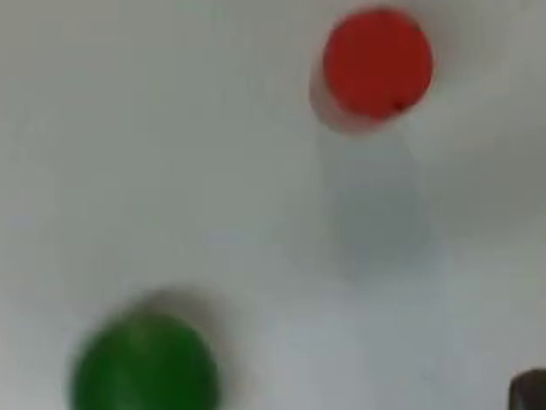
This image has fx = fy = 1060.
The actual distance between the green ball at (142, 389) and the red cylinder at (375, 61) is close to 0.110 meters.
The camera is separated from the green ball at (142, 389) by 0.297 meters.
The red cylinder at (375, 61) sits 0.276 meters from the camera.
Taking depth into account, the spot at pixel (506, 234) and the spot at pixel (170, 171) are 0.108 meters apart.
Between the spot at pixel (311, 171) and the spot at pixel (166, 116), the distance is 0.049 meters.
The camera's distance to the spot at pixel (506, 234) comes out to 0.336 meters.
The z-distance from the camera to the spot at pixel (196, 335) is 0.312 meters.
